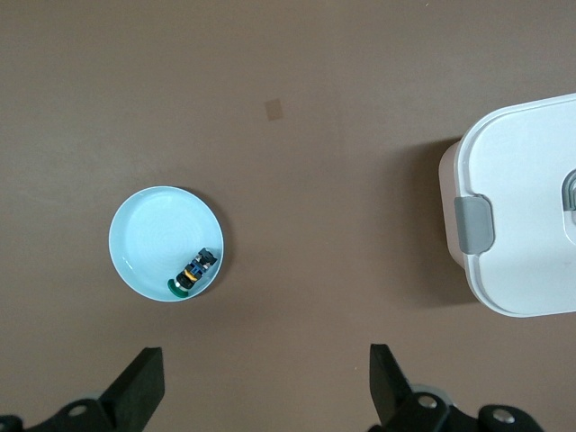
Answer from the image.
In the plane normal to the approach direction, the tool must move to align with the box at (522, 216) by 10.2 inches to the right and 1.9 inches up.
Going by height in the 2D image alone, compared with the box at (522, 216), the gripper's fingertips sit lower.
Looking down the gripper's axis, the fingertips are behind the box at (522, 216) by 8.4 inches.
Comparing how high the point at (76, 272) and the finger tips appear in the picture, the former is higher.
